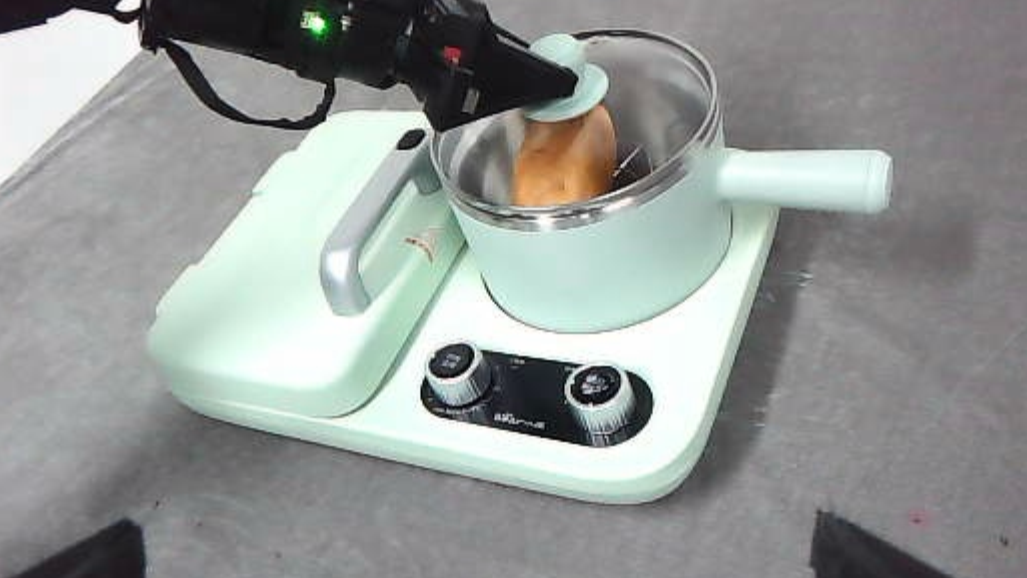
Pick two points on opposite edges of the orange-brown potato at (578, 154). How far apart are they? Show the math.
Physical span ≈ 5.6 cm
Edges: (514, 167), (615, 147)
Apparent span = √((615 − 514)² + (167 − 147)²) = 103 px
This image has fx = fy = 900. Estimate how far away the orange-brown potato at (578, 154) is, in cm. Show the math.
Depth = focal length × physical span / apparent span = 900 × 5.6 / 103 = 48.9 cm
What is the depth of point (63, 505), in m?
0.616
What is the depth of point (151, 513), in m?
0.588
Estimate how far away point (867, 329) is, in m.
0.520
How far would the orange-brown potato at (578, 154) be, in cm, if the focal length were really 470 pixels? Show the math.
Depth = focal length × physical span / apparent span = 470 × 5.6 / 103 = 25.6 cm
